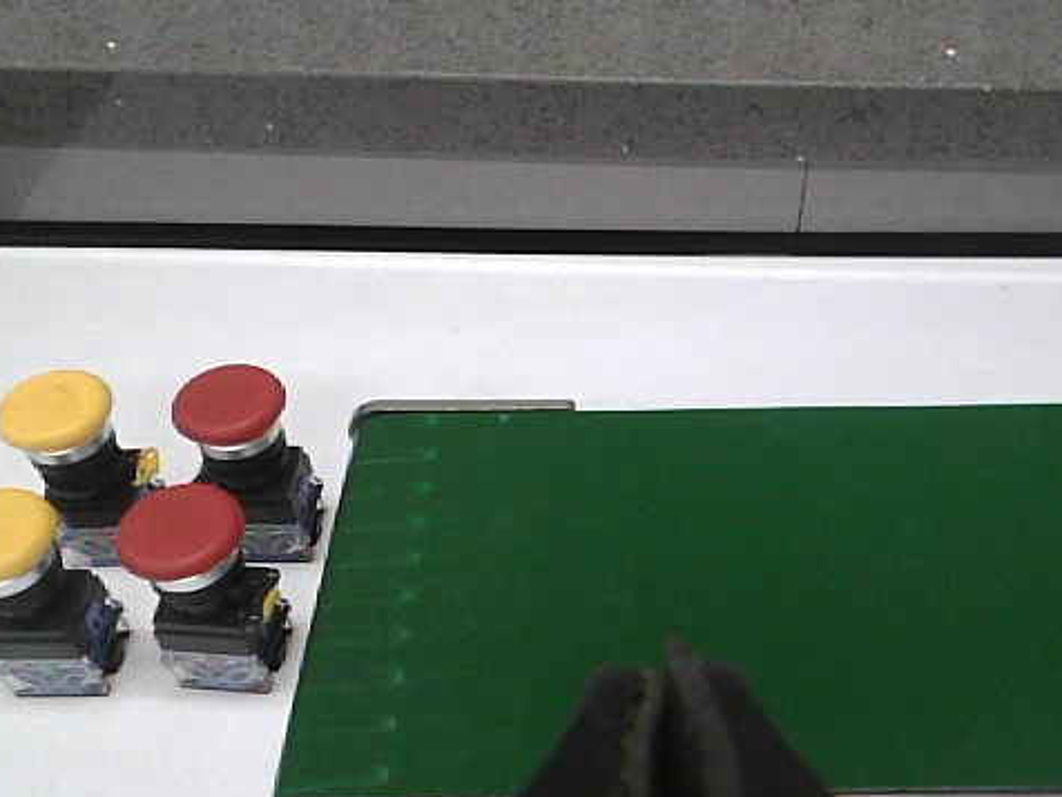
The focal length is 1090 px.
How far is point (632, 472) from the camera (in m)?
0.373
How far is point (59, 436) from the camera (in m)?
0.373
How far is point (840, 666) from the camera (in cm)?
32.1
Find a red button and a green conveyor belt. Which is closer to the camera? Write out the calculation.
Red button: at (233, 402), depth ≈ 38.2 cm
Green conveyor belt: at (991, 597), depth ≈ 33.8 cm
Depths: 33.8 < 38.2
Closer to the camera: green conveyor belt
